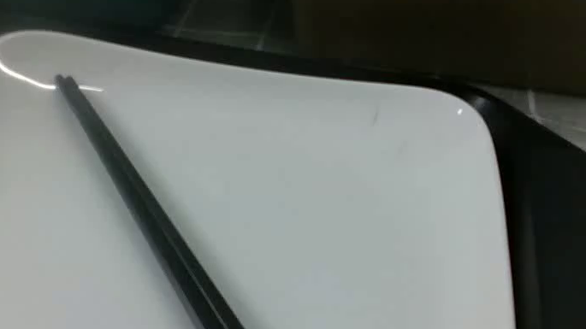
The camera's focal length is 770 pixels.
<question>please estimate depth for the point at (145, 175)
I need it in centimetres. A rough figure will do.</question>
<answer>33 centimetres</answer>
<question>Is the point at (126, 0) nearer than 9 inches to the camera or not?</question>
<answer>Nope</answer>
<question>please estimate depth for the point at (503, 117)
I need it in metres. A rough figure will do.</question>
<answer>0.37 metres</answer>
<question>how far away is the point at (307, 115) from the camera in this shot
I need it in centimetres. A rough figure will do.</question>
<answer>36 centimetres</answer>
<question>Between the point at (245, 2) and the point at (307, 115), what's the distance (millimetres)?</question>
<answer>140 millimetres</answer>
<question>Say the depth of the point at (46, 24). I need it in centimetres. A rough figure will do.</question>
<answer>42 centimetres</answer>
